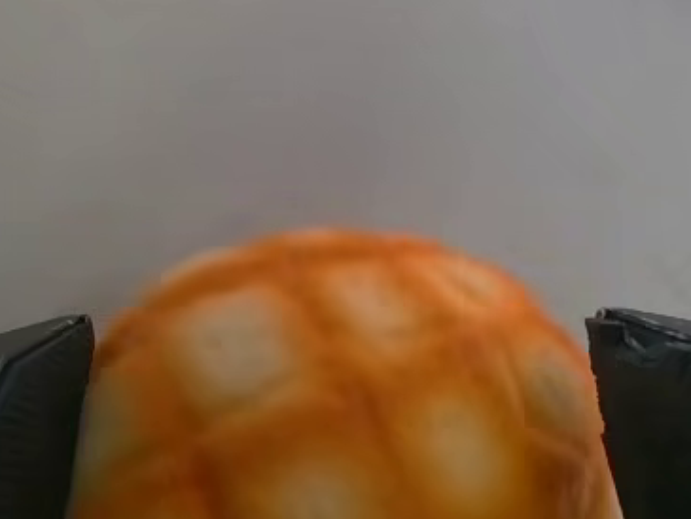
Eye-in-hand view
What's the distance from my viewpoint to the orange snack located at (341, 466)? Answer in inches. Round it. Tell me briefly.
3 inches, roughly.
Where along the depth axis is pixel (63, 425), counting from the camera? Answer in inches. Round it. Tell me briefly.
Close to 3 inches.
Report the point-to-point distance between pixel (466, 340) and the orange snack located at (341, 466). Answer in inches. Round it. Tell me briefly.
1 inch
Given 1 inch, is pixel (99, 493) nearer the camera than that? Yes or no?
no
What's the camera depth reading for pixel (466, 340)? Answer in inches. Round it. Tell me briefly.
Its depth is about 4 inches.
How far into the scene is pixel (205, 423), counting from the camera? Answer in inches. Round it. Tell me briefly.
Somewhere near 3 inches.
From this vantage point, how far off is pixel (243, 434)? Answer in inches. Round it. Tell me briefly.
Somewhere near 3 inches.
